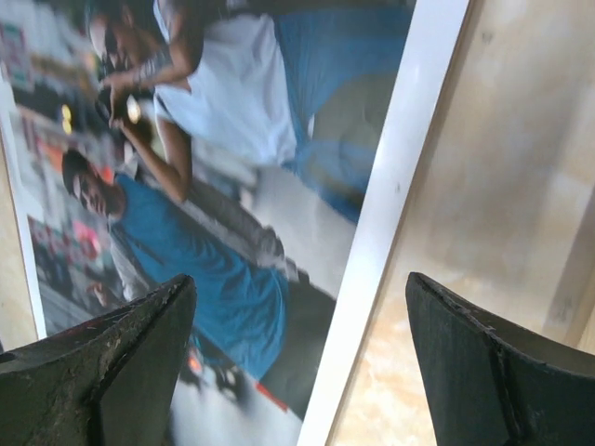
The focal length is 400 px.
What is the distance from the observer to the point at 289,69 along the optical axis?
164mm

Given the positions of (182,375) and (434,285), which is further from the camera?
(182,375)

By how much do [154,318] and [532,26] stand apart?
0.455ft

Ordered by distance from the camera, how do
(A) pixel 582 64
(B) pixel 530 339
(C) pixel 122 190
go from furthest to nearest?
(C) pixel 122 190 > (A) pixel 582 64 > (B) pixel 530 339

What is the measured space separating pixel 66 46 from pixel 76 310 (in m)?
0.208

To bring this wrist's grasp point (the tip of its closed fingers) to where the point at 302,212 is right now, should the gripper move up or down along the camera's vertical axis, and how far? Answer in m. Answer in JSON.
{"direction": "up", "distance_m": 0.026}

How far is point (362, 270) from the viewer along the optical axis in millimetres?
176

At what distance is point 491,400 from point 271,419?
193 mm

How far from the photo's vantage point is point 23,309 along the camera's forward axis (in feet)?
1.300

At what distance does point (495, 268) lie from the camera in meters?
0.145

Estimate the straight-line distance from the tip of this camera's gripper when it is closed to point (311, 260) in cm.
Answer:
4.1

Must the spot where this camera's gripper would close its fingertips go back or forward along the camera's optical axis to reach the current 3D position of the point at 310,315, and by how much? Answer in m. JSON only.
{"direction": "forward", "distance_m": 0.051}

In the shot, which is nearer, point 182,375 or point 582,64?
point 582,64

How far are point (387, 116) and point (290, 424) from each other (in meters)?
0.185

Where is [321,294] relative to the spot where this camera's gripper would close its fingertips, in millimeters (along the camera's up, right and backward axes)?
(-13, 10, -44)

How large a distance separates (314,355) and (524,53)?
0.161 meters

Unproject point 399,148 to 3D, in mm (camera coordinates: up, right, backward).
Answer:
(28, 38, -150)

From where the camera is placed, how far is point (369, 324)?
18.3 cm

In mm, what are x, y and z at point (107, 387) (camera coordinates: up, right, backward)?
(-34, -40, -84)

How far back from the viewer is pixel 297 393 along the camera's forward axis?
22.4cm

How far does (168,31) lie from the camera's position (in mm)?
191

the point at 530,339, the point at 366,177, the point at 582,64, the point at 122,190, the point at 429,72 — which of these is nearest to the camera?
the point at 530,339

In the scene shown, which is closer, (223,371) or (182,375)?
(223,371)

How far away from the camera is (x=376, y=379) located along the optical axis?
7.55 inches

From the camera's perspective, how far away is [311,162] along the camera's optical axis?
17.3 centimetres

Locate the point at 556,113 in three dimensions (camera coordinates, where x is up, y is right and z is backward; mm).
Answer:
(34, 80, -121)

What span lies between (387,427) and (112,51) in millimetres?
241
